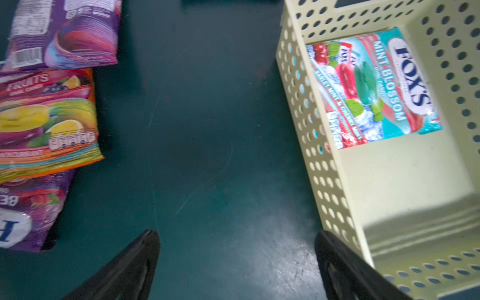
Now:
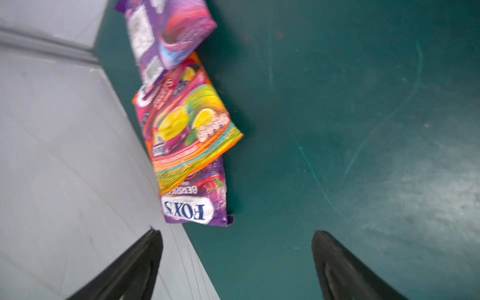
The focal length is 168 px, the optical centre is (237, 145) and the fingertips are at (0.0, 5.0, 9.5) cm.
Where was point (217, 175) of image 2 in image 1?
[56, 189]
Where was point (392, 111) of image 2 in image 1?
[213, 176]
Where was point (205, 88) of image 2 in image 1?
[84, 102]
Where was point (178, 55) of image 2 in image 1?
[67, 62]
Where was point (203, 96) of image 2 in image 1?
[77, 108]
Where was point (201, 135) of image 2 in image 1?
[55, 142]
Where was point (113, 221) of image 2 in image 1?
out of view
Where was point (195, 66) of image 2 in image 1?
[84, 79]
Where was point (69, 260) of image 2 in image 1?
out of view
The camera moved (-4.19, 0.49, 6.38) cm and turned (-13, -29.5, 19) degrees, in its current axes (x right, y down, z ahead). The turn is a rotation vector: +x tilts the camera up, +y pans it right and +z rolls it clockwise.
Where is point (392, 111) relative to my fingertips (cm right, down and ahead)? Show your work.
Same point in image 1: (213, 176)
Lens distortion: small
Corrected for the turn = (213, 176) rotated by (13, 29.5, -19) degrees = (307, 129)
Shift in x = 307 - 392 = -85 px
Pixels from centre = 307 - 237 = 70 px
Depth = (focal length · move right - pixels from centre · move ahead) / shift = (168 · (-4.19) - 70 · 6.38) / (-85) = (-703.92 - 446.6) / (-85) = -1150.52 / (-85) = 13.5 cm
Right of the camera = (x - centre x) · depth / focal length = (392 - 237) · 13.5 / 168 = 12.5 cm
Down from the camera = (y - centre y) · depth / focal length = (111 - 145) · 13.5 / 168 = -2.7 cm
Offset = (right, down, depth) - fingertips = (12.5, -2.7, 13.5) - (0.0, 5.0, 9.5) = (12.5, -7.7, 4.0) cm
Between the fingers? no
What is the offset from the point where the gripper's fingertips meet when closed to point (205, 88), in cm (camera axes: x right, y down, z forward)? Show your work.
Same point in image 1: (84, 102)
Lens distortion: small
Corrected for the turn = (84, 102) rotated by (13, 29.5, -19) degrees = (185, 106)
Shift in x = 185 - 205 = -20 px
Pixels from centre = 185 - 237 = -52 px
Depth = (focal length · move right - pixels from centre · move ahead) / shift = (168 · (-4.19) - (-52) · 6.38) / (-20) = (-703.92 - (-331.76)) / (-20) = -372.16 / (-20) = 18.6 cm
Right of the camera ≈ -3.5 cm
Down from the camera ≈ -5.9 cm
Offset = (right, down, depth) - fingertips = (-3.5, -5.9, 18.6) - (0.0, 5.0, 9.5) = (-3.5, -10.9, 9.1) cm
Between the fingers? no
